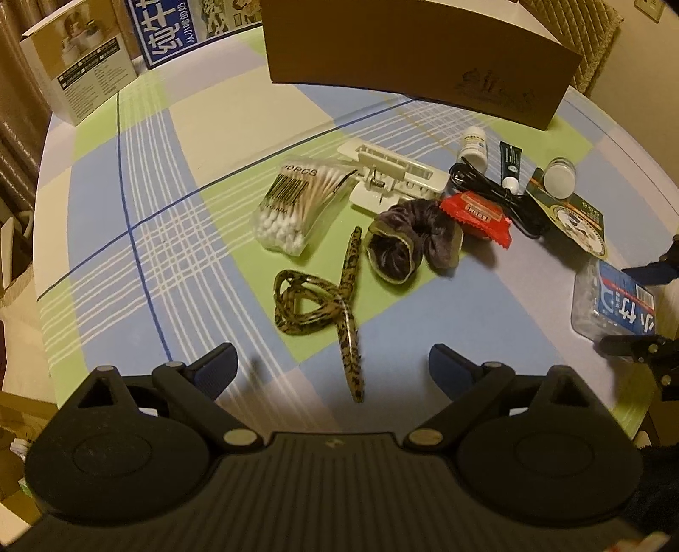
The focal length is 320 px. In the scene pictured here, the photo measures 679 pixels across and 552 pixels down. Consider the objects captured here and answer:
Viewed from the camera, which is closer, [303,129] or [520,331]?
[520,331]

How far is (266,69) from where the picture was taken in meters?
0.35

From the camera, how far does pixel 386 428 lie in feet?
0.54

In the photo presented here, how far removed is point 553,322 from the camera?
0.19 metres

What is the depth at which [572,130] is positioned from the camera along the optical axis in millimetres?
303

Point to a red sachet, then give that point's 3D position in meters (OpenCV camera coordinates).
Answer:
(477, 216), at (0.094, -0.034, 0.188)

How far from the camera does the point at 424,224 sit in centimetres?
19.8

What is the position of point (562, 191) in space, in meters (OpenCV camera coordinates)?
(0.207, -0.071, 0.223)

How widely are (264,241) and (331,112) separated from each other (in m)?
0.17

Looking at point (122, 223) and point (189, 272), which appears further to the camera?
point (122, 223)

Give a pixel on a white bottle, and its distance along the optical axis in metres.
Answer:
(475, 144), 0.239 metres

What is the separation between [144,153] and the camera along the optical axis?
0.28m

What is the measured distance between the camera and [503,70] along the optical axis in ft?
0.81

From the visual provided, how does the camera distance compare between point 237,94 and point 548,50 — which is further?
point 237,94

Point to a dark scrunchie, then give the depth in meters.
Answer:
(411, 246), 0.171 meters

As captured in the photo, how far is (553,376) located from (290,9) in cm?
35.5

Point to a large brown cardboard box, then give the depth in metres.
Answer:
(419, 55), 0.263 metres

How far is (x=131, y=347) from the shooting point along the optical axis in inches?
7.45

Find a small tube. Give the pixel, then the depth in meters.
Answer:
(512, 163), 0.248 meters

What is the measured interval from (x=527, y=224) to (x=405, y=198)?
108 mm

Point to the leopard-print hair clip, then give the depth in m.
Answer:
(335, 306), 0.173 m

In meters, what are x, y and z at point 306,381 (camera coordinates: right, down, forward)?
(-0.016, 0.067, 0.180)

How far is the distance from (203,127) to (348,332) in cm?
26.9
